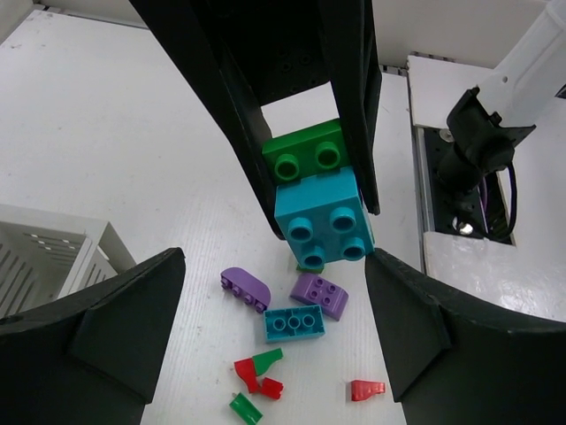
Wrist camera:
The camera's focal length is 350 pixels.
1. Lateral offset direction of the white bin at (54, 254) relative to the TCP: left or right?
Left, judging by the image.
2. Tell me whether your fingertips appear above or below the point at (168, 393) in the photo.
In the photo, the fingertips are above the point at (168, 393).
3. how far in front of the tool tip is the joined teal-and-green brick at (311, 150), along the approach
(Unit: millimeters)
About 20 millimeters, forward only.
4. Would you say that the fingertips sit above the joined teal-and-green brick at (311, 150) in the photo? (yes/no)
No.
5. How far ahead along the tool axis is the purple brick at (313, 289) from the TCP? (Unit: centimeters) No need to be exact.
10 centimeters forward.
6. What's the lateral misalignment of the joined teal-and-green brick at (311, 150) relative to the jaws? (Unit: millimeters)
I'd say 16 millimeters to the right.
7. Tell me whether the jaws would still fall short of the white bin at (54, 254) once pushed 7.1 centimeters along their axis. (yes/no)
yes
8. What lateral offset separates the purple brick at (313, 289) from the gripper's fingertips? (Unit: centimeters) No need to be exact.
It comes to 4 centimeters to the right.
